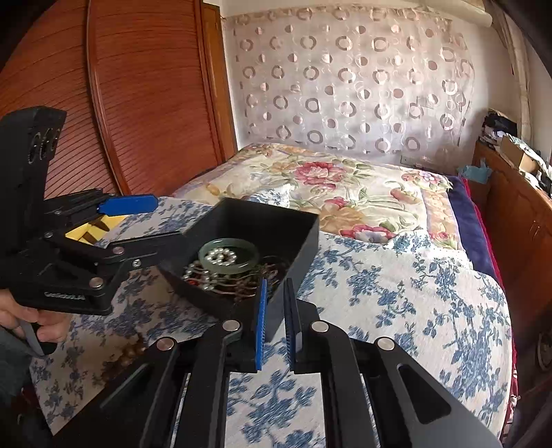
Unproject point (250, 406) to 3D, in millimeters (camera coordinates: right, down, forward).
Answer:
(-20, 142, 129)

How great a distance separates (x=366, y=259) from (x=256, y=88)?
7.134 ft

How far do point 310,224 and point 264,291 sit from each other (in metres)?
0.13

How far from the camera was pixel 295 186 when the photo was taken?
98.4cm

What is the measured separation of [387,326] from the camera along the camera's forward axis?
0.17 meters

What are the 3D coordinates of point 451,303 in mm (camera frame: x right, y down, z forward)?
(198, 79, 168)

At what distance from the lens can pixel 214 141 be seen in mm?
1260

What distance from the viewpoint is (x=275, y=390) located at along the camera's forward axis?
0.458 ft

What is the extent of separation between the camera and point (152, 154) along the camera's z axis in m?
0.87

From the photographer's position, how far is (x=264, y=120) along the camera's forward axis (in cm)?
199.1

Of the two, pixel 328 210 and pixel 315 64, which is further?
pixel 315 64

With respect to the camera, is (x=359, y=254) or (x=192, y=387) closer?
(x=192, y=387)

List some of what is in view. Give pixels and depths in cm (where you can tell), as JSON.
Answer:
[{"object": "pale green jade bangle", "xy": [229, 271]}, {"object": "blue-flowered cloth", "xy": [396, 293], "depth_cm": 19.6}, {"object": "black box", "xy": [300, 248]}]

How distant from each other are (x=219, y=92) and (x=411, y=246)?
214.7cm

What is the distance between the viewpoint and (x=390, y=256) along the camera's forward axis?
0.23 metres

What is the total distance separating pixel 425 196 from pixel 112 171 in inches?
57.33

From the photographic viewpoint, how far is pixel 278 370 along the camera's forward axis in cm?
15.4

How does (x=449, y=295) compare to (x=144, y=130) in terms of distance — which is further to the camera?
(x=144, y=130)
